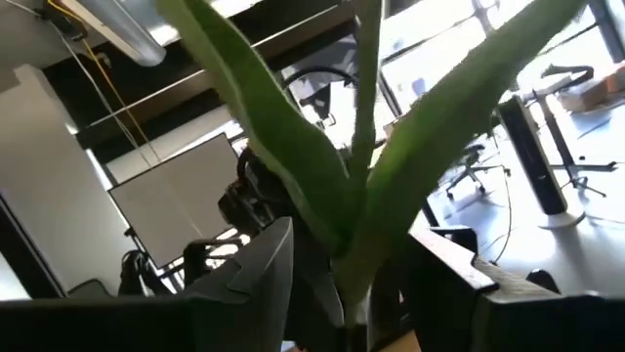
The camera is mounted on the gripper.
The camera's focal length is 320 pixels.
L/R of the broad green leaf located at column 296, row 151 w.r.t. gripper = Left
